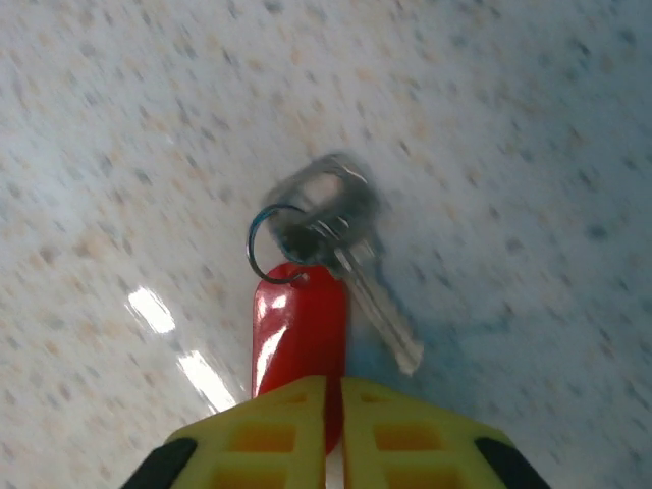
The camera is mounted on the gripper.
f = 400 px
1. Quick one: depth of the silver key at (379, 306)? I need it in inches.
3.7 in.
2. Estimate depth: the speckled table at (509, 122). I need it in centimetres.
9.0 cm.
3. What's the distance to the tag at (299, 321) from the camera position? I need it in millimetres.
91 mm.
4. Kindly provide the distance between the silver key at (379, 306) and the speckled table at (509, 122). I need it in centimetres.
5.1 cm.
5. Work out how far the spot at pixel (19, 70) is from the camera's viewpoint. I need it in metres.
0.098 m.
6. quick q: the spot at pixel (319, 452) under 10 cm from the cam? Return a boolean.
True
